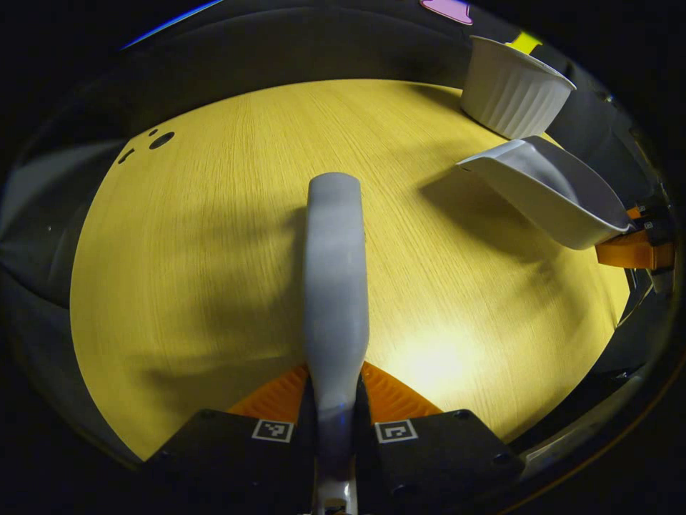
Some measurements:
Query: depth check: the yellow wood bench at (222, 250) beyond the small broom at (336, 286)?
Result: Yep
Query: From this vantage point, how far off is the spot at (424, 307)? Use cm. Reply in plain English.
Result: Estimated at 16.8cm.
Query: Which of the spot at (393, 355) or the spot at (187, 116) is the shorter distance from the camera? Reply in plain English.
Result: The spot at (393, 355) is closer.
